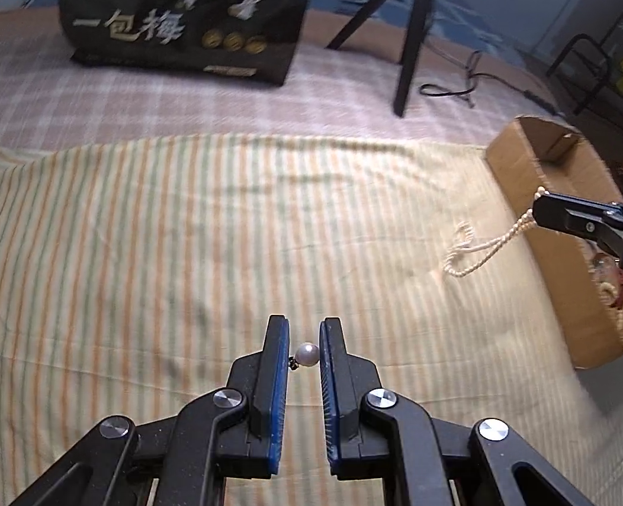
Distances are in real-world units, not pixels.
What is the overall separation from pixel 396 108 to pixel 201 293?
283mm

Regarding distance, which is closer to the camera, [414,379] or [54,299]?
[54,299]

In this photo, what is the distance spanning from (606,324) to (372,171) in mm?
248

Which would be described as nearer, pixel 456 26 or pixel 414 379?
pixel 414 379

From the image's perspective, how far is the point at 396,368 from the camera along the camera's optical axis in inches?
8.99

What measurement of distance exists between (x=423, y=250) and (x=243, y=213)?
0.466 feet

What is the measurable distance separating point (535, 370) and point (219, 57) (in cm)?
39.0

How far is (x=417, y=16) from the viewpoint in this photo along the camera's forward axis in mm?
300

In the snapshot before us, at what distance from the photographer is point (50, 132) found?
0.764ft

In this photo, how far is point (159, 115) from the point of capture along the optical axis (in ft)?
0.892

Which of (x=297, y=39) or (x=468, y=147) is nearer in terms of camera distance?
(x=297, y=39)

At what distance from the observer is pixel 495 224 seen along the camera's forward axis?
0.318m

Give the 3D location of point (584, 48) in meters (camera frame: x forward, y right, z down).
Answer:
(1.466, 1.658, -1.187)

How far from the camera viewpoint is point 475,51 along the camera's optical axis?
0.534 metres

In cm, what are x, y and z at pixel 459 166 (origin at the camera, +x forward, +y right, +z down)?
(34.2, 15.1, -8.6)

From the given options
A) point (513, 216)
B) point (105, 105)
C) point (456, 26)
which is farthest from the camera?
point (456, 26)

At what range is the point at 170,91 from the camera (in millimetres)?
288

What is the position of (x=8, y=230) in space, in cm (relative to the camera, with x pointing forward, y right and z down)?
(18.7, -20.7, -1.2)

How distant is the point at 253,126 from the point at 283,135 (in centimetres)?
2.7

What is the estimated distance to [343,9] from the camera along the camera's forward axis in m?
0.501

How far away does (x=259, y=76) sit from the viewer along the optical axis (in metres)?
0.317

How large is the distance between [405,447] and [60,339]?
0.653 feet

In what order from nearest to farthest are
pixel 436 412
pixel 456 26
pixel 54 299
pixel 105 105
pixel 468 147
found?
pixel 54 299 → pixel 436 412 → pixel 105 105 → pixel 468 147 → pixel 456 26
